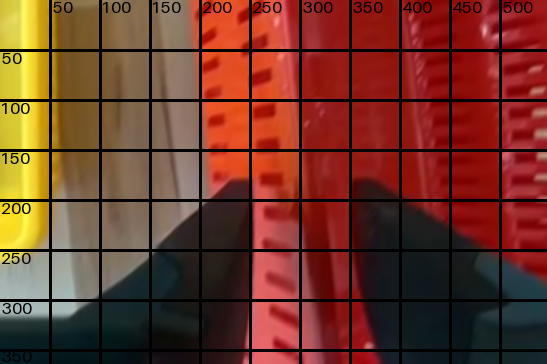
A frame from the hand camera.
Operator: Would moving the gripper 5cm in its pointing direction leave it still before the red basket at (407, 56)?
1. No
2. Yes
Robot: 2.
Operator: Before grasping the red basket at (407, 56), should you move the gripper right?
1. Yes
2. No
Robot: 1.
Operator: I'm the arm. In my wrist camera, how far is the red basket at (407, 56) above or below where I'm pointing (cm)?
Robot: 0.5cm up.
